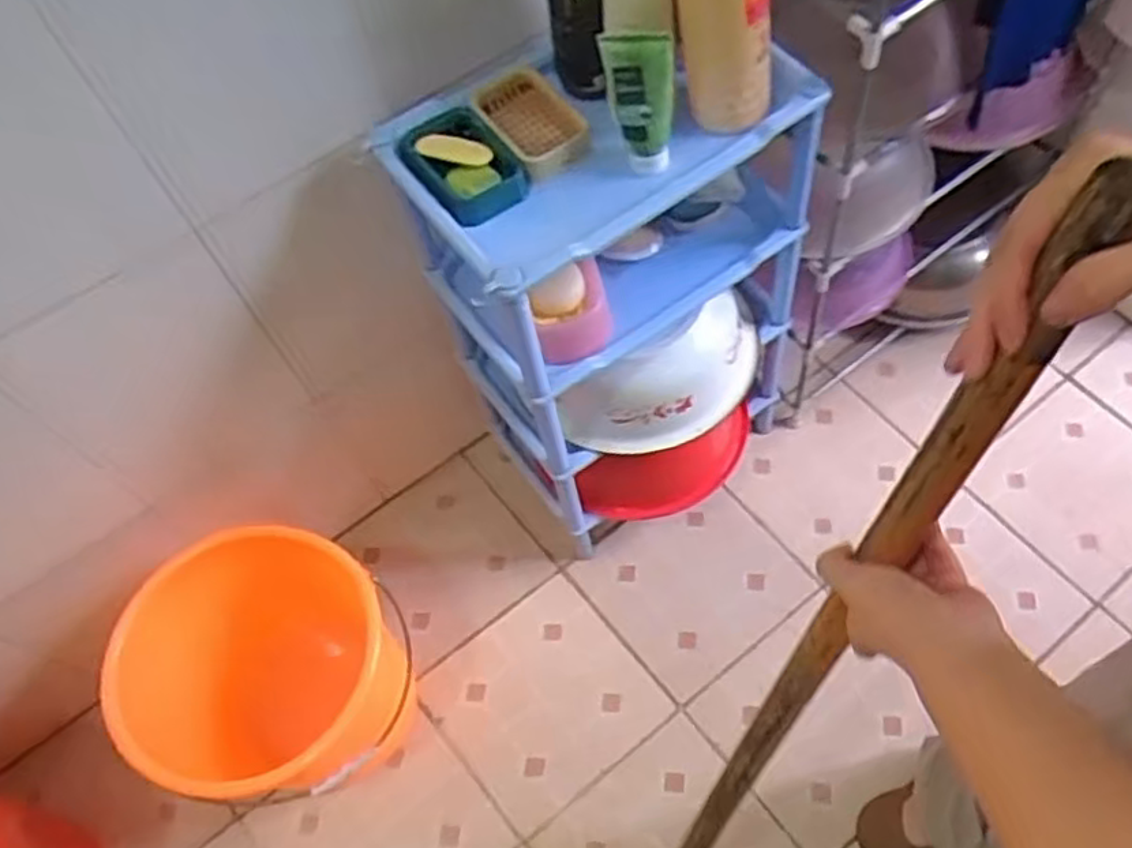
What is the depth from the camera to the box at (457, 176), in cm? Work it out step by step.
Edges: (425, 120), (506, 211)
Physical size across the line of sight ≈ 12.3 cm
Size in the image = √((506 − 425)² + (211 − 120)²) = 122 px
Focal length ≈ 870 px
Distance = focal length × physical size / size in the image = 870 × 12.3 / 122 = 87.7 cm
